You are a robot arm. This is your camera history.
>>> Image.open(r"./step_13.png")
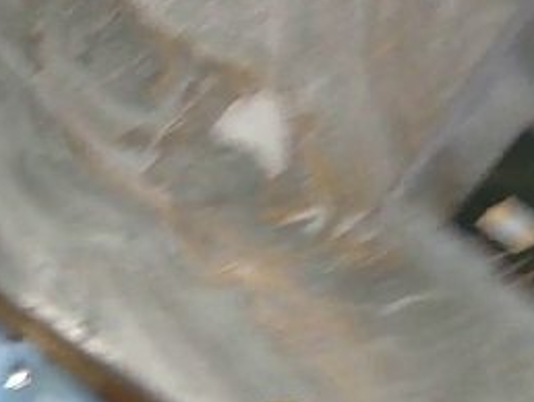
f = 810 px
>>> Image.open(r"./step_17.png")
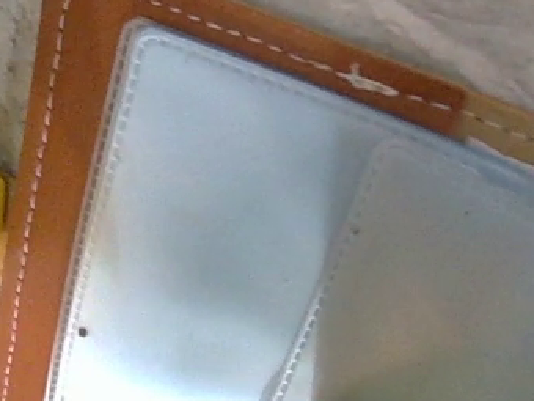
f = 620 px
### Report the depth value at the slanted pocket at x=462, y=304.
8 cm

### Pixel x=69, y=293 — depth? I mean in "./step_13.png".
23 cm

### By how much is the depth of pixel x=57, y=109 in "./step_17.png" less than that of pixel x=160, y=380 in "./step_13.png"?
13 cm

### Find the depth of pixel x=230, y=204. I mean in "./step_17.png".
9 cm

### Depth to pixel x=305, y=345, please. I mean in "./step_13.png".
21 cm

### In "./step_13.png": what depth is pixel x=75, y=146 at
22 cm

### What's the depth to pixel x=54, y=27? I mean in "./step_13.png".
22 cm

